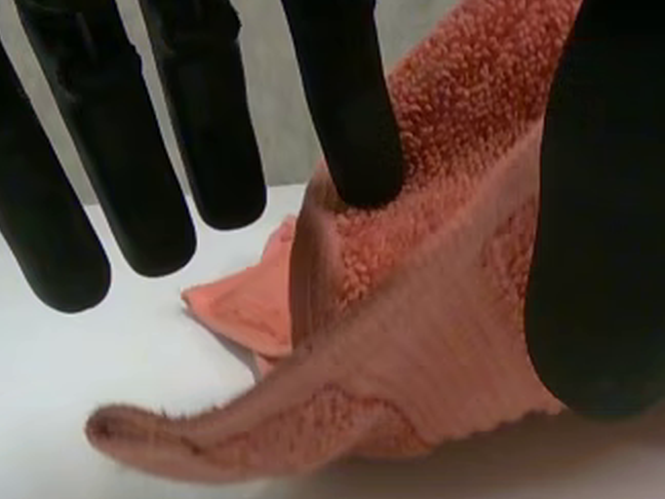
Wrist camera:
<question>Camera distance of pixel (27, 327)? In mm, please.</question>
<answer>351 mm</answer>
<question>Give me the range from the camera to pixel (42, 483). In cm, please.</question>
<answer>22.5 cm</answer>
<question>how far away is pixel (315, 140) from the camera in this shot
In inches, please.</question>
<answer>28.0 in</answer>
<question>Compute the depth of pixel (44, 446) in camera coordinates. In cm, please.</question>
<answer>24.5 cm</answer>
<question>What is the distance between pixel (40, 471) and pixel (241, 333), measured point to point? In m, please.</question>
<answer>0.104 m</answer>
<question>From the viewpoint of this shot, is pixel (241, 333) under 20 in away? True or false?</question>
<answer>True</answer>
